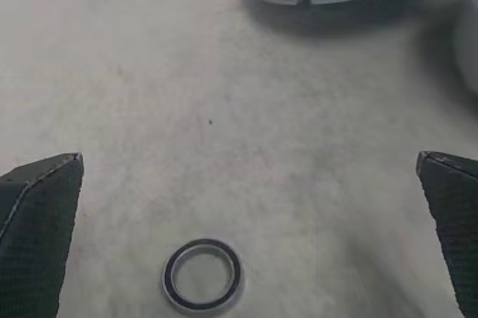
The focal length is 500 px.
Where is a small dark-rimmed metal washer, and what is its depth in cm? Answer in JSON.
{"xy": [204, 245], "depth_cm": 12.4}
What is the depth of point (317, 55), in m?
0.169
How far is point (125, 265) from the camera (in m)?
0.126
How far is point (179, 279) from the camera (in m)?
0.121
